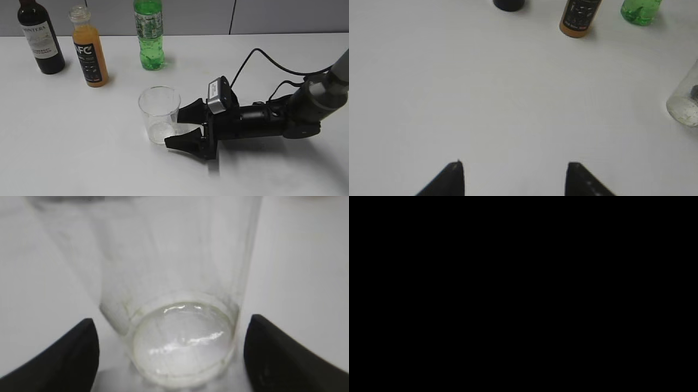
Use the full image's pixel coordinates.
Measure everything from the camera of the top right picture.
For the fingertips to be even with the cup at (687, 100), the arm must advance 285 millimetres.
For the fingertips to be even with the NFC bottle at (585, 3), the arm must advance 389 millimetres.
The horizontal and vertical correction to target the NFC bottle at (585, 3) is 114 millimetres right and 64 millimetres up.
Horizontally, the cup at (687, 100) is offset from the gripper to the right.
